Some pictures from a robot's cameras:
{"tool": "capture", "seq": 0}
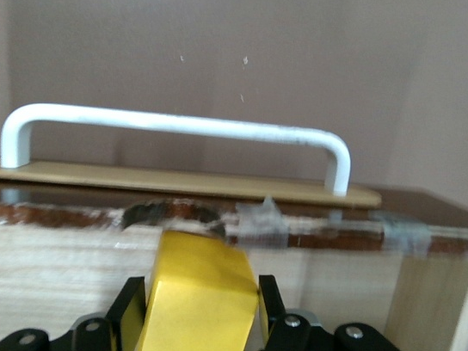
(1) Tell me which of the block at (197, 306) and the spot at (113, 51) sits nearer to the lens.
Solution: block at (197, 306)
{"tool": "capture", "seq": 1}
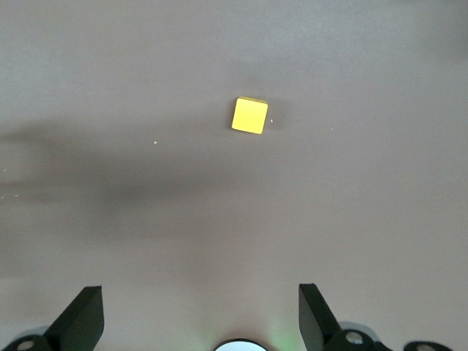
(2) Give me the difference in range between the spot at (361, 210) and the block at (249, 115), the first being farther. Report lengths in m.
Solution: 0.083
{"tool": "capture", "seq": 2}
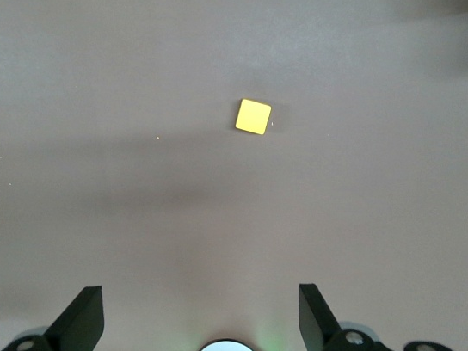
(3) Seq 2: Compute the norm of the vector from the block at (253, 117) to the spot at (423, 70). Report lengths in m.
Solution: 0.304
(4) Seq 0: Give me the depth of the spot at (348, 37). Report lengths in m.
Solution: 0.290
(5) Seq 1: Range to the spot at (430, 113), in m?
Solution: 0.554
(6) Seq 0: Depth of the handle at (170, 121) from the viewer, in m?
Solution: 0.149
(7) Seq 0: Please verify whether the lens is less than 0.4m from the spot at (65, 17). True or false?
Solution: True.
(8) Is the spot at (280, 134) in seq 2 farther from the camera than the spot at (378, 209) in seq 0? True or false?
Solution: True.
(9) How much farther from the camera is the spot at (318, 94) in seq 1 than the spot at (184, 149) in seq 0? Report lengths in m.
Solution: 0.256
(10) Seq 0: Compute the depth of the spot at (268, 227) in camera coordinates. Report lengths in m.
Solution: 0.131
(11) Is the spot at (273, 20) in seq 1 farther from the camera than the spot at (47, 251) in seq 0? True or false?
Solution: True.
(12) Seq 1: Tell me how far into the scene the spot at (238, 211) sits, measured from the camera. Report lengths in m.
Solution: 0.634
